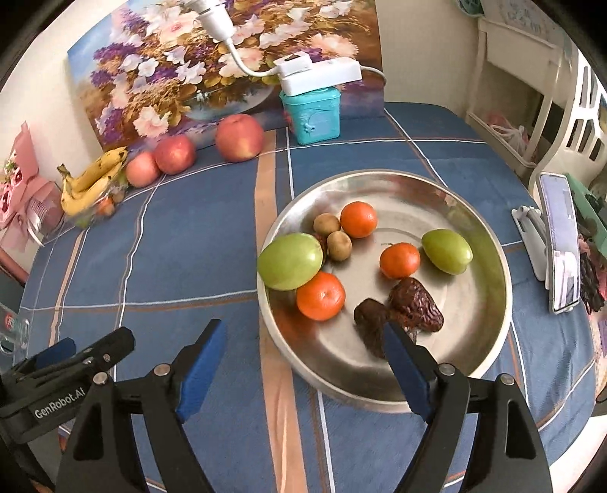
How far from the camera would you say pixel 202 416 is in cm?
15.8

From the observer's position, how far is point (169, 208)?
0.962ft

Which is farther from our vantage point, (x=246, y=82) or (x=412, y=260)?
(x=246, y=82)

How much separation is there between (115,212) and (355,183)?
419mm

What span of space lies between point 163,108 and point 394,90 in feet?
1.53

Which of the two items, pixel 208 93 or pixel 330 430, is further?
pixel 208 93

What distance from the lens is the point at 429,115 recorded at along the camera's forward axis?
35.7 centimetres

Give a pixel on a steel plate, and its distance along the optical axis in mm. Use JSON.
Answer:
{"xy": [455, 212], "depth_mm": 205}

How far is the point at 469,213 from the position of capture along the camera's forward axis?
19.3 cm

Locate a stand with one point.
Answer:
(536, 248)

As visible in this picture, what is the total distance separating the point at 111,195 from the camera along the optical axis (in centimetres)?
31.5

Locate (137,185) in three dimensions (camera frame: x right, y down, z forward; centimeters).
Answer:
(-30.7, -14.0, 33.7)

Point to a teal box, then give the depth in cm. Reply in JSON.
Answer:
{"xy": [314, 113], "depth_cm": 28.3}

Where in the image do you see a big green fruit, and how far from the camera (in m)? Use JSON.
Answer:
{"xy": [290, 261], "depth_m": 0.159}

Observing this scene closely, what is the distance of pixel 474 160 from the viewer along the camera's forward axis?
27.5cm

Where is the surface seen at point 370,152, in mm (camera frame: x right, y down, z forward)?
(97, -155, 298)

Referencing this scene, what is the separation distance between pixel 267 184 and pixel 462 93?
52.1cm

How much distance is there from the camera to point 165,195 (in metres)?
0.31

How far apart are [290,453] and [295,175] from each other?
297 millimetres

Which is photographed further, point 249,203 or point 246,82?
point 246,82

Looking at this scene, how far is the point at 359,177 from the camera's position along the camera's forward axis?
0.764 feet
